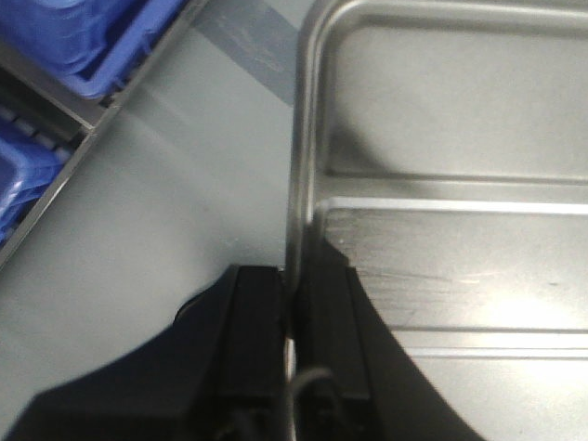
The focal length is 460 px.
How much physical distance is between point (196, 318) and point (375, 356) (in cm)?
3.3

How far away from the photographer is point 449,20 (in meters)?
0.12

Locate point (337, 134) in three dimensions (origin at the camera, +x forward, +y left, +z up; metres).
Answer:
(0.134, -0.013, 0.025)

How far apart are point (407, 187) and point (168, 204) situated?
2.705 feet

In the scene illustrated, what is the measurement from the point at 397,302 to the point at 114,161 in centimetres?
85.9

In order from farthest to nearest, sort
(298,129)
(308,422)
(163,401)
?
(298,129) > (308,422) > (163,401)

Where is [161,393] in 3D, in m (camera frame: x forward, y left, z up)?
(0.061, 0.017, -0.022)

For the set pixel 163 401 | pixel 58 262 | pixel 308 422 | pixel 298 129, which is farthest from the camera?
pixel 58 262

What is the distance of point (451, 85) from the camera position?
13.1cm

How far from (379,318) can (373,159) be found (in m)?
0.06

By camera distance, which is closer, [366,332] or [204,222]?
[366,332]

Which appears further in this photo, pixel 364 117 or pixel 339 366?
pixel 364 117

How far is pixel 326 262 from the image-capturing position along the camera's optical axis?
0.356 feet

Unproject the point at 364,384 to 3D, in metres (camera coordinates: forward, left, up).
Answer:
(0.071, -0.011, -0.025)

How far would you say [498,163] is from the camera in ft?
0.46

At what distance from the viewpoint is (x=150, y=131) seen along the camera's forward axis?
903mm

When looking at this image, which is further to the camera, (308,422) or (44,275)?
(44,275)

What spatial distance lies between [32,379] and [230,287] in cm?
101.9

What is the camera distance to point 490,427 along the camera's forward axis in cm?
16.4

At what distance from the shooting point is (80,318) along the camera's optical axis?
897 millimetres

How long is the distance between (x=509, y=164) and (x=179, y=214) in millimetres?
830

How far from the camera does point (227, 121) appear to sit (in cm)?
92.1

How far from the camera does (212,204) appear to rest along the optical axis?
36.27 inches
